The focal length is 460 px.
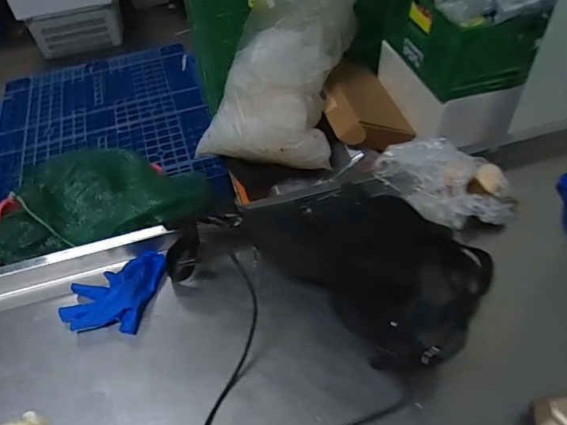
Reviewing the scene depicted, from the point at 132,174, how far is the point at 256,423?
2.773 feet

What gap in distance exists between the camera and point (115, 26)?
2487 mm

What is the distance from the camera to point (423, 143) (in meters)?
0.756

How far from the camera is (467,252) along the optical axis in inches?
27.80

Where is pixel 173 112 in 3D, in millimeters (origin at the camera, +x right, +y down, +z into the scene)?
(-463, -416, 1906)

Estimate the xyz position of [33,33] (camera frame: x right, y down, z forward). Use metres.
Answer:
(-1.349, -0.965, 2.417)

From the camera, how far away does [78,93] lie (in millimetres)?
2099

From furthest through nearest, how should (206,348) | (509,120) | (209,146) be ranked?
(209,146), (509,120), (206,348)

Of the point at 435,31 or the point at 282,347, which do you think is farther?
the point at 435,31

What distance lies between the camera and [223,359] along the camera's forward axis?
1.970 feet

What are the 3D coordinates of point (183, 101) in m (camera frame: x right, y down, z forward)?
(-0.424, -0.463, 1.927)

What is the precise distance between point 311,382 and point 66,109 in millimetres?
1893

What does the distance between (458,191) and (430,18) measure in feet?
2.112

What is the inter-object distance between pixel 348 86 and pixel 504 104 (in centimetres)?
46.7

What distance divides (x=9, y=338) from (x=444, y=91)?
1.090 meters

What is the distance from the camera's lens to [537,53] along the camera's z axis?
1.099 metres

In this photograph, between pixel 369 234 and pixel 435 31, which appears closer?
pixel 369 234

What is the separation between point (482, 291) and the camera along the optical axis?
65.3 cm

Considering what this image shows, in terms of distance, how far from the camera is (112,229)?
115.7cm

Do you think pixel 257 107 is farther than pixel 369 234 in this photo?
Yes

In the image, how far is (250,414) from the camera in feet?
1.825

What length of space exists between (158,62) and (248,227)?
66.32 inches

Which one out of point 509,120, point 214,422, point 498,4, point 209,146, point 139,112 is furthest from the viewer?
point 139,112
